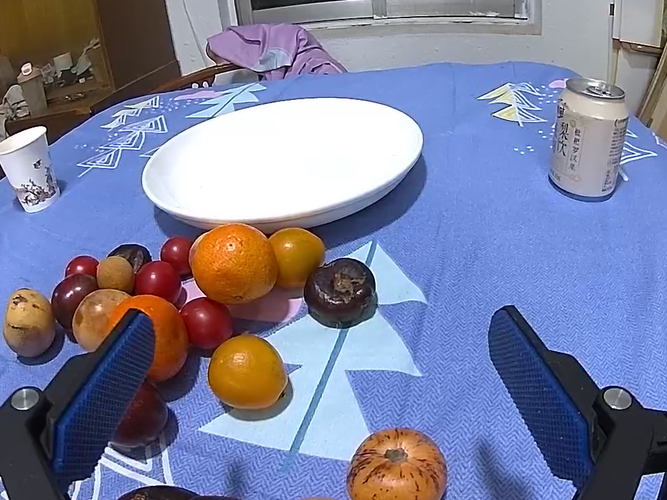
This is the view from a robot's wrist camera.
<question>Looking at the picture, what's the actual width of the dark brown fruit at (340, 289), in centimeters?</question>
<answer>Approximately 4.1cm</answer>
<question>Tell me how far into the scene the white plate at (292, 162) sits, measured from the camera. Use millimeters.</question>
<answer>Approximately 408mm</answer>
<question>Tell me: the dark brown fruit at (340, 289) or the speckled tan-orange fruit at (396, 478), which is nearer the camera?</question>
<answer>The speckled tan-orange fruit</answer>
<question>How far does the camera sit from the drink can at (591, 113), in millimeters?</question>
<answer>Approximately 268mm</answer>
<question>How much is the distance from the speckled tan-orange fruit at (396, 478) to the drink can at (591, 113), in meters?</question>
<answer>Approximately 0.286m</answer>
